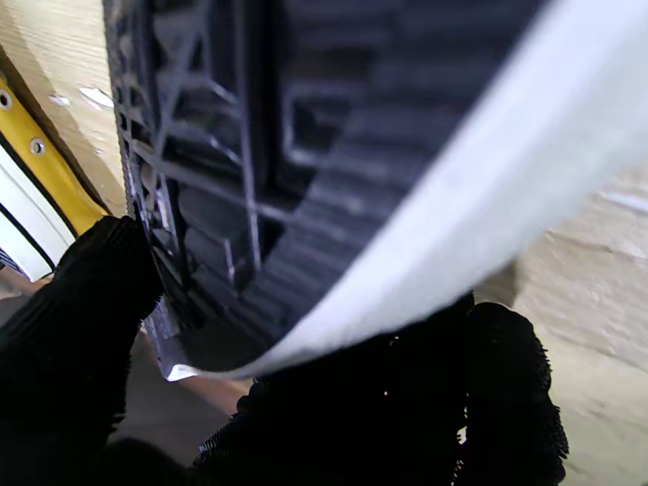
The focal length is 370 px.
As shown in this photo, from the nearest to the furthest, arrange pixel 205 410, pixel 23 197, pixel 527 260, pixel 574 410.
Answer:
1. pixel 527 260
2. pixel 574 410
3. pixel 23 197
4. pixel 205 410

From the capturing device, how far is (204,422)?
0.42m

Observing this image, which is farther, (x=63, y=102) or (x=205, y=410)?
(x=205, y=410)

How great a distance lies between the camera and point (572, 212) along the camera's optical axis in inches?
3.54

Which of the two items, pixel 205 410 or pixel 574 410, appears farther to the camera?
pixel 205 410

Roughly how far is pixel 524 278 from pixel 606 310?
23 mm

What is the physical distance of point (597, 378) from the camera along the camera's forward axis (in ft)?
0.42

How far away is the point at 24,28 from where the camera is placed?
13.4cm

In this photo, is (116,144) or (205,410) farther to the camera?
(205,410)

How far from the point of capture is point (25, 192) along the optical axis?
18.3 centimetres

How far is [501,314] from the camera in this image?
0.10 metres

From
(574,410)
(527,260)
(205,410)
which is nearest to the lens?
(527,260)

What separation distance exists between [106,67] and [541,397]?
16.5 centimetres

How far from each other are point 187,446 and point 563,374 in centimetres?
40.8

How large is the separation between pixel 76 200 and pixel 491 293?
0.22 m

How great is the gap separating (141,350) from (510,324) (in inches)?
19.21

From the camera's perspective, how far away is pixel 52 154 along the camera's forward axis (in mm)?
189

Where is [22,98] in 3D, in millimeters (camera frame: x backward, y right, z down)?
(-171, -144, -69)

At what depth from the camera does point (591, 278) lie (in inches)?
4.00

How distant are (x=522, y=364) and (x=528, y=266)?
32mm

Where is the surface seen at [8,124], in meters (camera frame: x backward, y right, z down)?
(-0.166, -0.148, -0.055)

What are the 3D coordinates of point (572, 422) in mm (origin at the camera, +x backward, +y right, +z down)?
(-155, 103, 75)

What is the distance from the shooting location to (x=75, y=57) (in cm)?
13.3
